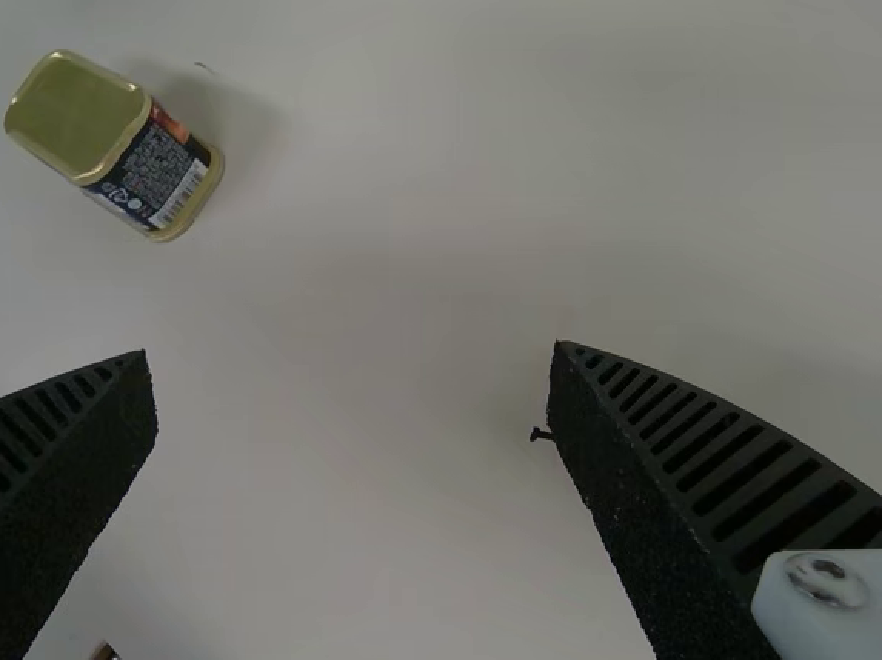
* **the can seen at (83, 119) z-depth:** 0.266 meters
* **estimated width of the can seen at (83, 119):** 0.049 meters
